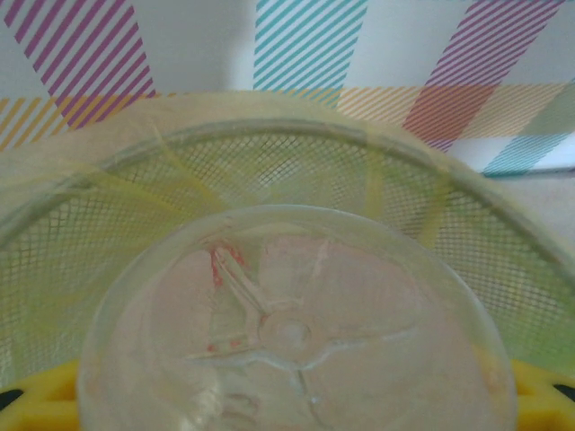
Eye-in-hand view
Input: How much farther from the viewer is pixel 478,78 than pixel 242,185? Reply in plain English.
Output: Estimated 17.2 cm.
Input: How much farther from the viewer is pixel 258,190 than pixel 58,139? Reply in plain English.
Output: Estimated 5.2 cm.
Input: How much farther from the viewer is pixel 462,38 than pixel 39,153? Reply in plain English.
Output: Estimated 17.7 cm.
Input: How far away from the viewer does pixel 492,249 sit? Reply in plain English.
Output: The camera is 16.3 cm from pixel 492,249.
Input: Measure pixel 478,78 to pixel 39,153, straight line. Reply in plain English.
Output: The distance is about 38.9 cm.
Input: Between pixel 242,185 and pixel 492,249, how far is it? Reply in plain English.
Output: I get 12.6 cm.
